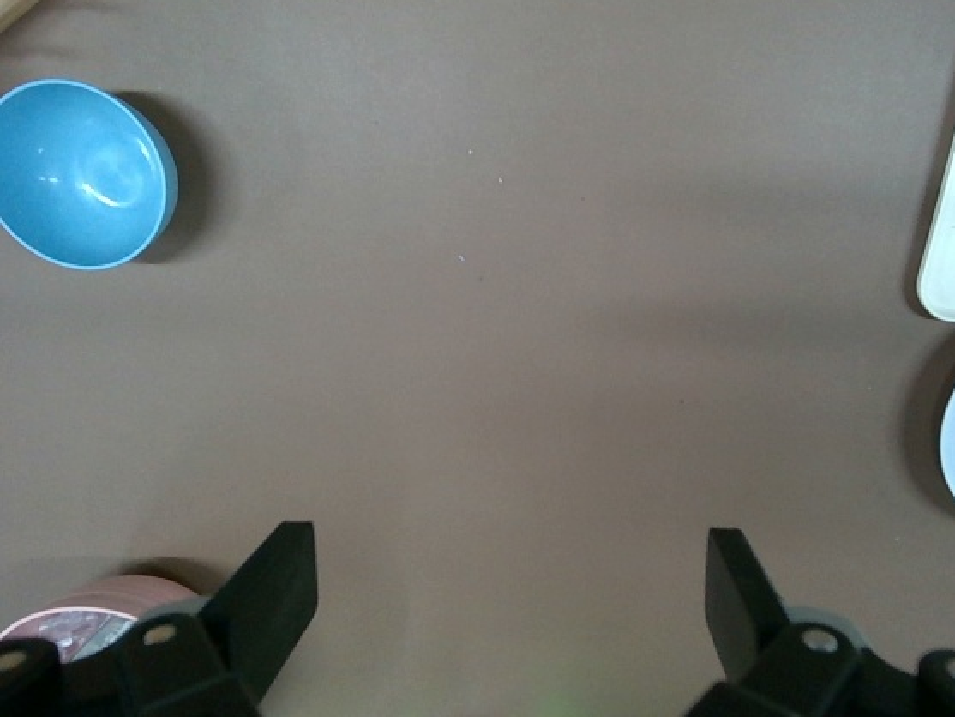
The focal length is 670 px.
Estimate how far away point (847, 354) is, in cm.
57.4
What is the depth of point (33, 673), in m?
0.097
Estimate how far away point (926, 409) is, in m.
0.588
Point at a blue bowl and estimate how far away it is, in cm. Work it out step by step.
Location: (83, 175)
Edge pixels: (89, 86), (89, 270)
Span in the image = 270 - 86 = 184 px
True span: about 13.5 cm
Depth = focal length * true span / span in the image = 670 * 13.5 / 184 = 49.2 cm
